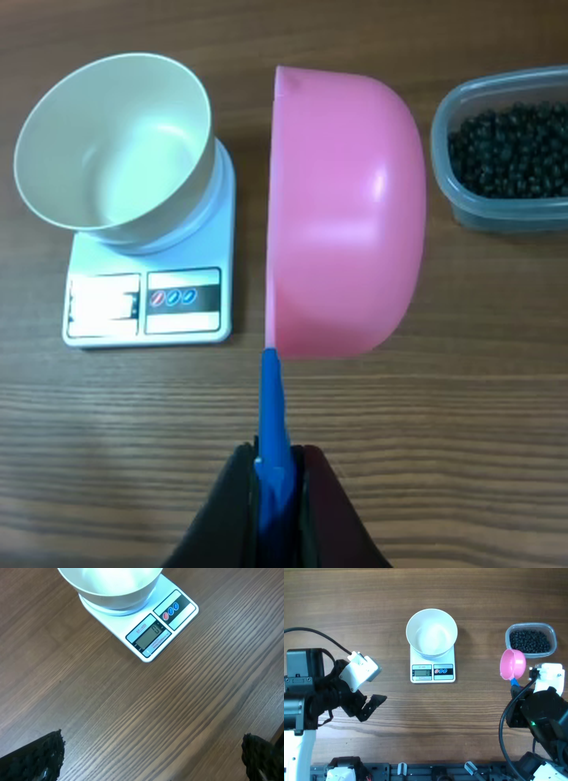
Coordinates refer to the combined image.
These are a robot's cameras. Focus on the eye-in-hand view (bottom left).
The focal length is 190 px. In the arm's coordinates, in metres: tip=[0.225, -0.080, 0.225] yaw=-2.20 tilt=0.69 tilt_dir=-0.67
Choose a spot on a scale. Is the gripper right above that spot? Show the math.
Scale: pixel (152, 628)
Going straight down, the gripper lands at: (151, 726)
Gap right in the image: about -0.002 m
Gap up in the image: about 0.173 m
Image right, in the arm's axes = (cos(yaw), sin(yaw)) = (cos(-2.20), sin(-2.20)) = (-0.589, -0.808)
Image up, in the arm's axes = (-sin(yaw), cos(yaw)) = (0.808, -0.589)
Move = gap right * image right + gap up * image up = -0.002 * (-0.589, -0.808) + 0.173 * (0.808, -0.589) = (0.141, -0.100) m
Target = tip + move = (0.225, -0.080) + (0.141, -0.100) = (0.366, -0.180) m
Length of the move = sqrt(0.141^2 + (-0.100)^2) = 0.173 m
Lined up (within 0.02 m)? 0.173 >= 0.02, so no
